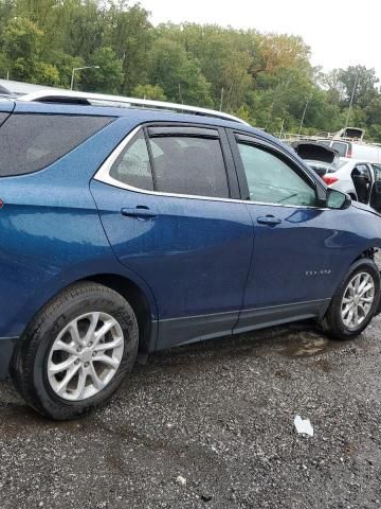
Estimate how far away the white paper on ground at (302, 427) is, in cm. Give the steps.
Opposite edges: (299, 415), (299, 434)
Physical span ~ 11.3 cm
Span in the image = 434 - 415 = 19 px
Focal length ~ 580 px
Distance = focal length * physical span / span in the image = 580 * 11.3 / 19 = 344.9 cm
